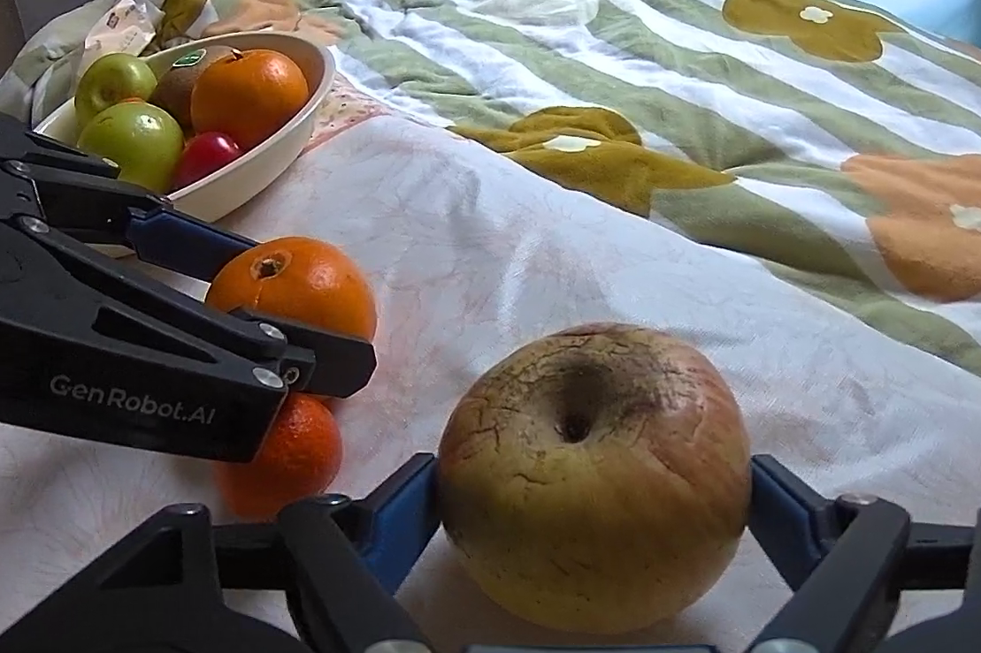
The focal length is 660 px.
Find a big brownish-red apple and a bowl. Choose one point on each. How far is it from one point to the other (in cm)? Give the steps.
Big brownish-red apple: at (592, 462), depth ≈ 11.1 cm
Bowl: at (224, 191), depth ≈ 24.3 cm
Offset across the image ≈ 17.0 cm
Depth offset = 24.3 − 11.1 = 13.2 cm
Distance = √(offset across the image² + depth offset²) = √(17.0² + 13.2²) = 21.5 cm
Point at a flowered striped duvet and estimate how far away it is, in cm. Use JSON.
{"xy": [922, 187], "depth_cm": 62.3}
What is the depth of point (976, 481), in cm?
18.3
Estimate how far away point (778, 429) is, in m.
0.199
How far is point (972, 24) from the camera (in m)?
1.133
